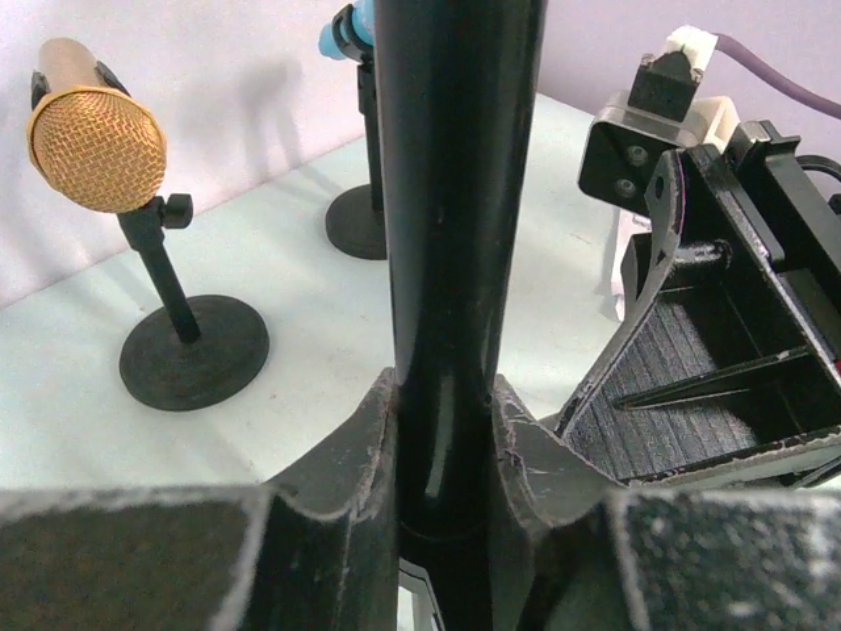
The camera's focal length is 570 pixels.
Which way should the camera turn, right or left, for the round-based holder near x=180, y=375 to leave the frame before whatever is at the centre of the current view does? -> Right.
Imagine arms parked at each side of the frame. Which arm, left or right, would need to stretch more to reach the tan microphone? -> Right.
